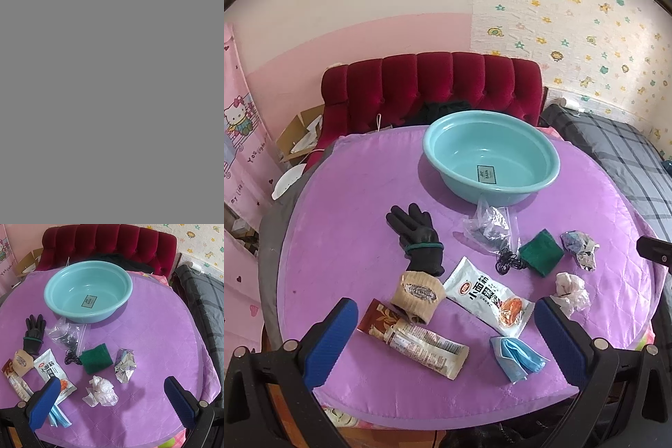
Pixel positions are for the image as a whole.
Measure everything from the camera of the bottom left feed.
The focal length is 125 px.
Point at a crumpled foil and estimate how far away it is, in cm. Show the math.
Position in the image: (125, 366)
Edges: (114, 365), (136, 367)
Span in pixels = √((136 - 114)² + (367 - 365)²) = 22 px
Physical span ≈ 5.0 cm
Distance from the camera = focal length · physical span / span in pixels = 125 · 5.0 / 22 = 28.4 cm
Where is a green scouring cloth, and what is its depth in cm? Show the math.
Position in the image: (96, 358)
Edges: (82, 365), (109, 353)
Span in pixels = √((109 - 82)² + (365 - 353)²) = 30 px
Physical span ≈ 7.5 cm
Distance from the camera = focal length · physical span / span in pixels = 125 · 7.5 / 30 = 31.2 cm
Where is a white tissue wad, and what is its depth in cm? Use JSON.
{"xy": [103, 391], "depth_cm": 25.7}
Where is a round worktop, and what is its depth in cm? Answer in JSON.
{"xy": [156, 342], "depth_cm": 36.0}
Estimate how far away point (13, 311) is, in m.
0.384
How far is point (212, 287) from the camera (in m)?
0.876
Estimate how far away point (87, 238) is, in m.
0.784
